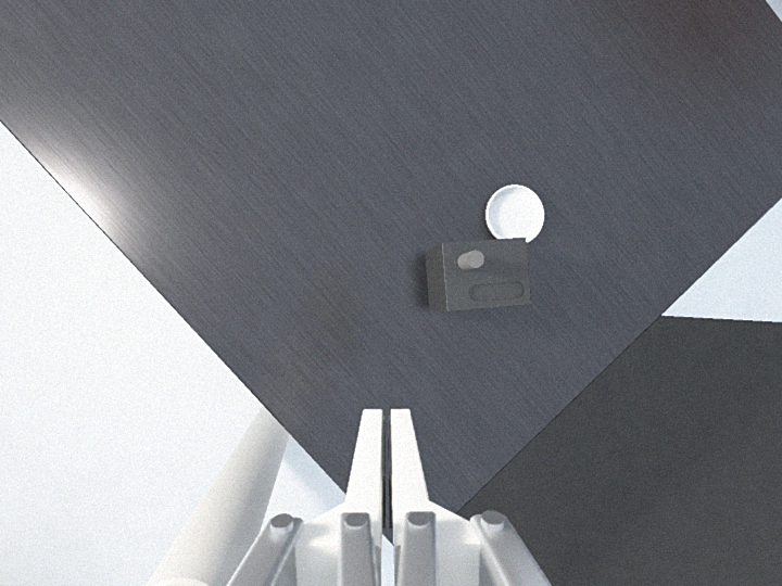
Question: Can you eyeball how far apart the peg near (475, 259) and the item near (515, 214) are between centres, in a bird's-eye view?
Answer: 87 mm.

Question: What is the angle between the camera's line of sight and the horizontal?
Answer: 83 degrees.

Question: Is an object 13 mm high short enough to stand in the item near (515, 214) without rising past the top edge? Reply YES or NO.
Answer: NO.

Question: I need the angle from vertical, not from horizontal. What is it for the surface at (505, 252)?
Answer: 90 degrees.

